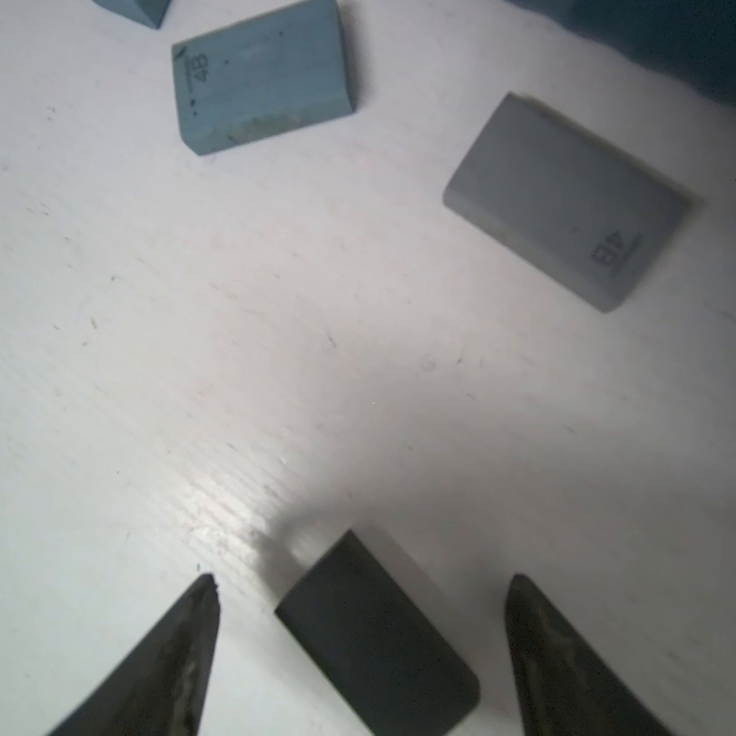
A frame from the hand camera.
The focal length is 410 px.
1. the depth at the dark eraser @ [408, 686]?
The dark eraser @ [408, 686] sits about 3.7 inches away.
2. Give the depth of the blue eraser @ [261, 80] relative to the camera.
Close to 3.9 inches.
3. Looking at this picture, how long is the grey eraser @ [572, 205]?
It measures roughly 1.7 inches.
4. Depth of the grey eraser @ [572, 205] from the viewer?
I'd say 3.4 inches.
